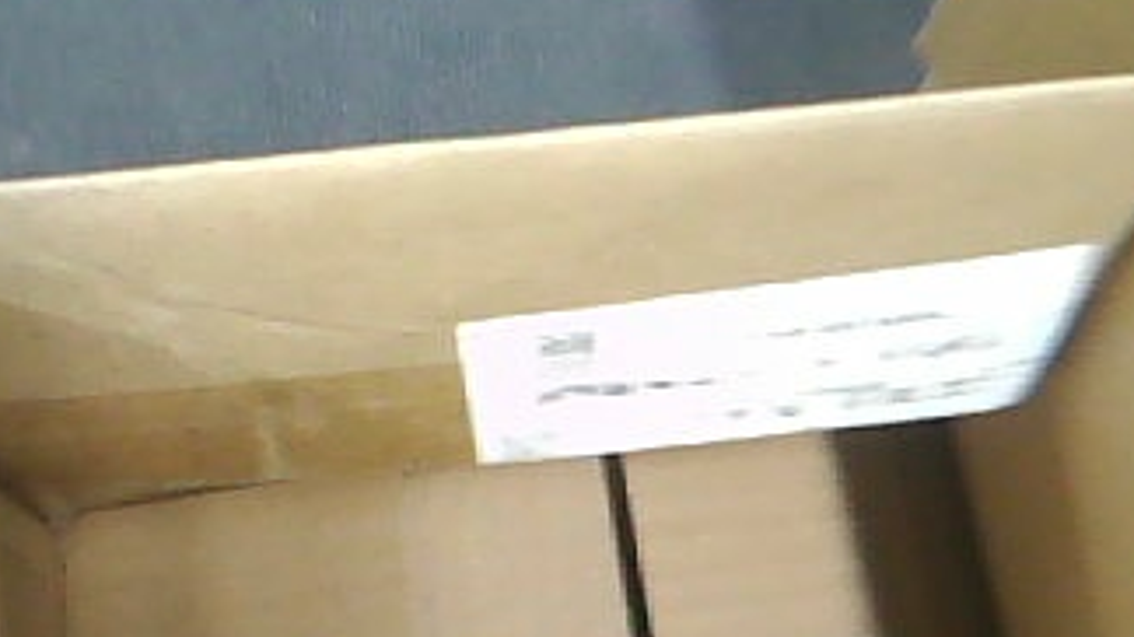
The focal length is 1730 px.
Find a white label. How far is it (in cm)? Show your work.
Location: (953, 337)
Edge pixels: (472, 398), (1069, 323)
Span in the image = √((1069 − 472)² + (398 − 323)²) = 602 px
True span ≈ 10.1 cm
Distance = focal length × true span ÷ span in the image = 1730 × 10.1 ÷ 602 = 29.0 cm
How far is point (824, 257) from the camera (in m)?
0.260
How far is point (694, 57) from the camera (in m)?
0.426
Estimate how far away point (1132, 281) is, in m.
0.274
